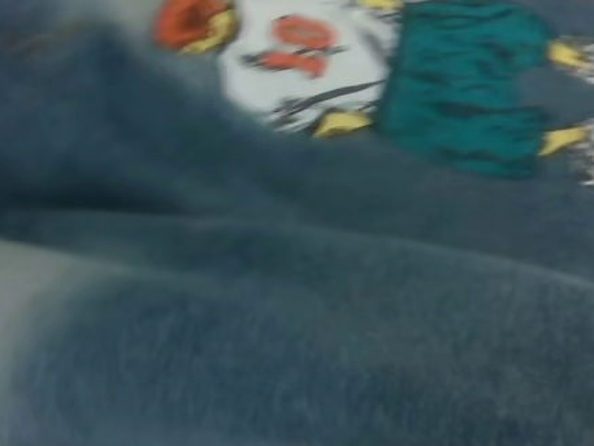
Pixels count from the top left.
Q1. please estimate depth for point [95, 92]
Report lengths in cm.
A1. 31.3

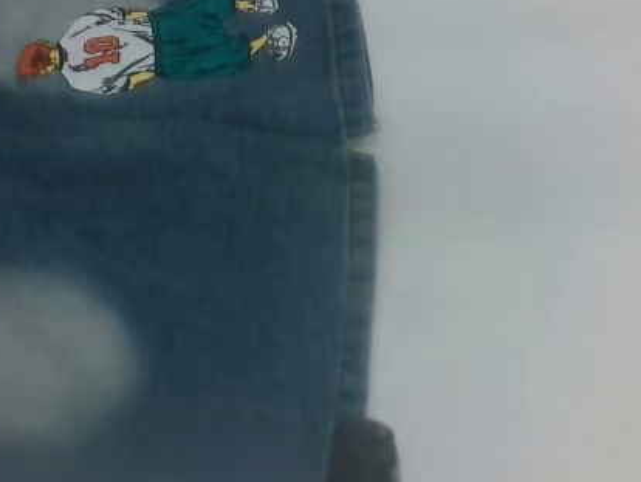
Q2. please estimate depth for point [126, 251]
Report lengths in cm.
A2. 52.0

